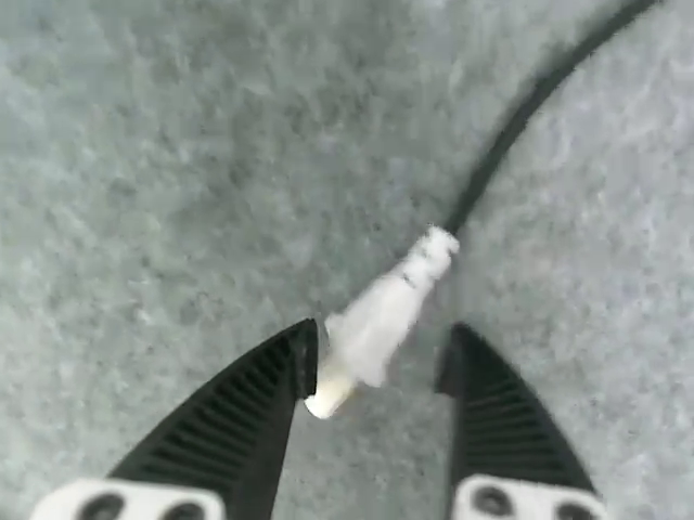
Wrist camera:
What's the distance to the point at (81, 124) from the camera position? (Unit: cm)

It's roughly 12.0 centimetres from the lens.

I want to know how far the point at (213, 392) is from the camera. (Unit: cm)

9.5 centimetres, roughly.

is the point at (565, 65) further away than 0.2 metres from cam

no

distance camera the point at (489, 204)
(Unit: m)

Roughly 0.119 metres from the viewpoint.

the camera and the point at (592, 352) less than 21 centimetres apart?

yes

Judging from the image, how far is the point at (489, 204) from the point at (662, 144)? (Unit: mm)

Approximately 40 millimetres.

